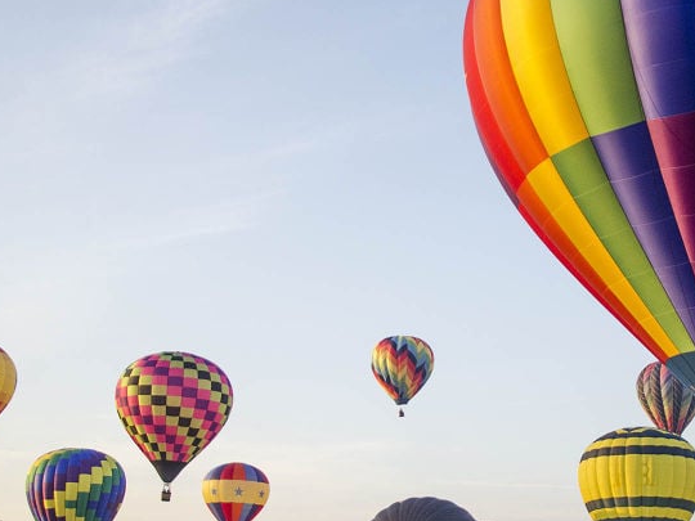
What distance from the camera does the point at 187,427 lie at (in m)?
38.5

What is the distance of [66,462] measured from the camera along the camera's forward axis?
37.7 metres

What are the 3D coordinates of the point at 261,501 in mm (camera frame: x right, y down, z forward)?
(-3485, 9986, 45954)

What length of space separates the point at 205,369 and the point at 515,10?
24.4 m

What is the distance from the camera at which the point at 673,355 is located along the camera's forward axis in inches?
680

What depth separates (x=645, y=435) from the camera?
34531mm

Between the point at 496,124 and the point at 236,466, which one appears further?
the point at 236,466

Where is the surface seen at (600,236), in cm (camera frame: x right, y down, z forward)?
(414, -40, 1753)

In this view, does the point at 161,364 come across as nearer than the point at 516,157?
No

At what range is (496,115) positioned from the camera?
18604 millimetres

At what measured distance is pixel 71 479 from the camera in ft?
123

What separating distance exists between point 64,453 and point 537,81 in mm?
26088

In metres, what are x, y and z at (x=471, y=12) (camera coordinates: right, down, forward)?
(2.25, -4.50, 19.67)

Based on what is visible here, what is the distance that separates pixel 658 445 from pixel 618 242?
18684 millimetres

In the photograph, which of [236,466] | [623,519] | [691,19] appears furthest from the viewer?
[236,466]

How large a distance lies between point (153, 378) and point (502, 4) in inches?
935

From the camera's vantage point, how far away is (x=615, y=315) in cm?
1843

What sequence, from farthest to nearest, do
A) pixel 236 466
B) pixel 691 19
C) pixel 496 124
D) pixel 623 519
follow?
pixel 236 466, pixel 623 519, pixel 496 124, pixel 691 19

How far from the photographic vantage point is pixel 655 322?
17.4 meters

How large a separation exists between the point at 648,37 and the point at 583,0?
4.14 feet

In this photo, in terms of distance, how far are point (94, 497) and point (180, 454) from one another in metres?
3.07

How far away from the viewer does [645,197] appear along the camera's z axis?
54.6 feet

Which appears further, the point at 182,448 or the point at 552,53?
the point at 182,448
